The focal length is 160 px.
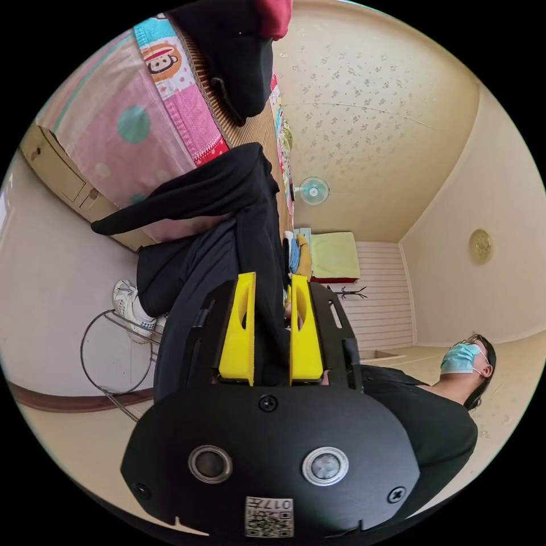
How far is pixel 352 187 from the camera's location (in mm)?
2177

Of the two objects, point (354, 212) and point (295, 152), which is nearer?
point (295, 152)

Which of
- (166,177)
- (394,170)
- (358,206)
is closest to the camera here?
(166,177)

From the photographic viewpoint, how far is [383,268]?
3203 millimetres

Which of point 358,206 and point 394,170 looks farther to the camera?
point 358,206

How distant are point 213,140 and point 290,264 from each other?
100.0 centimetres

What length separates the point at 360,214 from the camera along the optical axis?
2706mm

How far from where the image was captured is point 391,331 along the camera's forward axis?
2788 millimetres

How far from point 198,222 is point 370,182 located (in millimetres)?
2681

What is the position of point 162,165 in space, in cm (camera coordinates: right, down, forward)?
(-24.0, -24.1, 23.8)

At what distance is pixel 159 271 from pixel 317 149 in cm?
226.6

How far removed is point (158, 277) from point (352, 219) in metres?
3.26

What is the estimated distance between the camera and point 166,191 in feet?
0.98

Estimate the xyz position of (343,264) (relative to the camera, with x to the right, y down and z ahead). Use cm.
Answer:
(133.5, -28.3, 302.3)

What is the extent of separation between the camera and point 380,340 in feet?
9.12

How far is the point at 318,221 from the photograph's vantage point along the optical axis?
3.04m

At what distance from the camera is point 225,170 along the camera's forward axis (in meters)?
0.32

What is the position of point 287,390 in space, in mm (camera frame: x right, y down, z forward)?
(4, 40, 50)

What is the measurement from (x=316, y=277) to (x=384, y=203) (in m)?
1.90

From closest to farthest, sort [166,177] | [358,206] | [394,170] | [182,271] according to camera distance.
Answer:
[166,177] → [182,271] → [394,170] → [358,206]

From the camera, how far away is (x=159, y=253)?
1.474ft

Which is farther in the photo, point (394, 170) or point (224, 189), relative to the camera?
point (394, 170)

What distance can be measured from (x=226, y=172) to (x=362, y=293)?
11.251 ft
